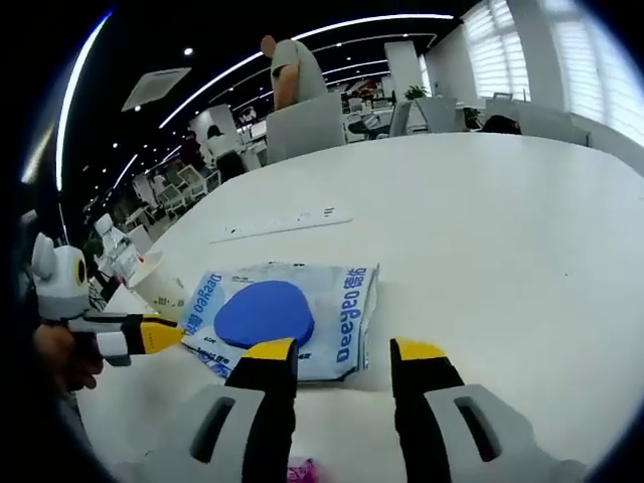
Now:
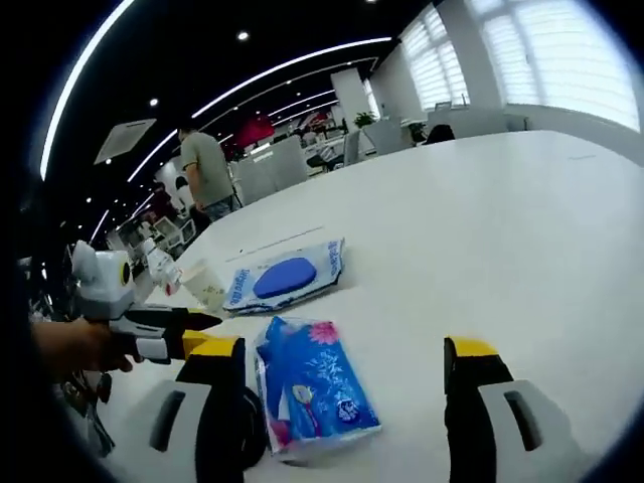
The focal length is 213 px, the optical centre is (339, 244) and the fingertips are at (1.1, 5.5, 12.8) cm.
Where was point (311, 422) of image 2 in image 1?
out of view
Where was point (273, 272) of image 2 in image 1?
[247, 298]
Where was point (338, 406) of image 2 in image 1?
out of view
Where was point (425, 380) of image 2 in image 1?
out of view
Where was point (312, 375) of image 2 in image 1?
out of view
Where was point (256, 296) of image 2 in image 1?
[215, 335]
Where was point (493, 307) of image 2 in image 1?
out of view
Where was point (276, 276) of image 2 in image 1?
[249, 307]
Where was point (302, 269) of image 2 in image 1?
[291, 310]
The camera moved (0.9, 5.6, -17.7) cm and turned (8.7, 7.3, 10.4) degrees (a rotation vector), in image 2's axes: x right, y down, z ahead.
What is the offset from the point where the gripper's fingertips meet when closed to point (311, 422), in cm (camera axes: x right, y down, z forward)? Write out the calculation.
Match in image 1: out of view, so can't triangulate
Depth: about 11.7 cm
Right of the camera: about -2.1 cm
Down from the camera: about 13.4 cm
Offset = (right, down, depth) - fingertips = (-2.1, 13.4, 11.7) - (1.1, 5.5, 12.8) = (-3.2, 7.9, -1.1) cm
Would the fingertips close on that exact spot? no
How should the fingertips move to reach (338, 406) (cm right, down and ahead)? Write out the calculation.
Match in image 1: out of view, so can't triangulate
Depth: about 13.5 cm
Right of the camera: about 0.0 cm
Down from the camera: about 13.0 cm
Offset = (right, down, depth) - fingertips = (0.0, 13.0, 13.5) - (1.1, 5.5, 12.8) = (-1.1, 7.5, 0.7) cm
Would the fingertips close on that exact spot? no
